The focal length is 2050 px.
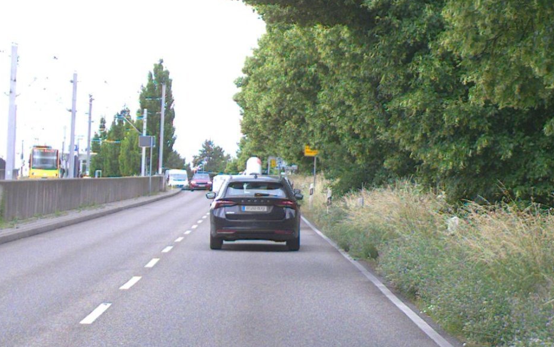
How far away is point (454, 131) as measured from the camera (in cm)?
2997

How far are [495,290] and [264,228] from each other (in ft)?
63.9

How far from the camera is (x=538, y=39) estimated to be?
18.5 metres

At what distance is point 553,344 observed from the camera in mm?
13934

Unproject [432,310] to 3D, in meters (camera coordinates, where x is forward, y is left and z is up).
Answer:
(23.41, -1.78, -1.55)

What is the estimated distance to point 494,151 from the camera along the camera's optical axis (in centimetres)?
2935

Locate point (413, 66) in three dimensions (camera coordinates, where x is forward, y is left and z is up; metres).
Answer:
(30.18, -2.01, 1.56)

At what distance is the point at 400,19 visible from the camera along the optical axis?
30150mm

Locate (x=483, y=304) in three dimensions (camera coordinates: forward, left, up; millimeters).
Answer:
(18871, -1903, -1195)

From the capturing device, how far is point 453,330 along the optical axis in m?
20.4

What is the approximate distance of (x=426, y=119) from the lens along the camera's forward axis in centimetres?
3075

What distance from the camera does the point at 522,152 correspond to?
29.2 m

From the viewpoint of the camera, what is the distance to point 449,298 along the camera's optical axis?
2189 centimetres
